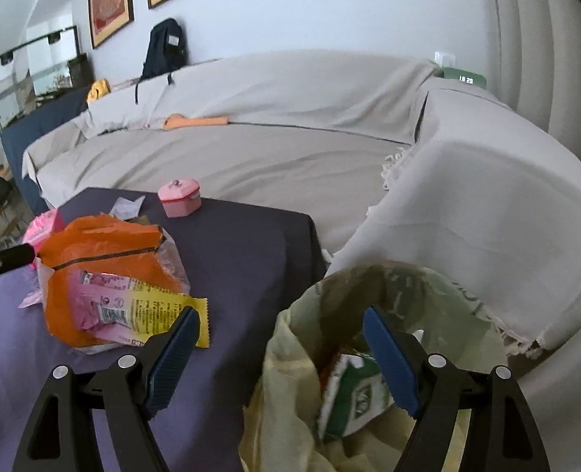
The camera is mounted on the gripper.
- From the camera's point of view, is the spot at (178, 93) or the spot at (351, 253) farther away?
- The spot at (178, 93)
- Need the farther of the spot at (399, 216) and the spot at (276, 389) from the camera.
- The spot at (399, 216)
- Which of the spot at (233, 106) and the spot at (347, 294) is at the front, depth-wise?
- The spot at (347, 294)
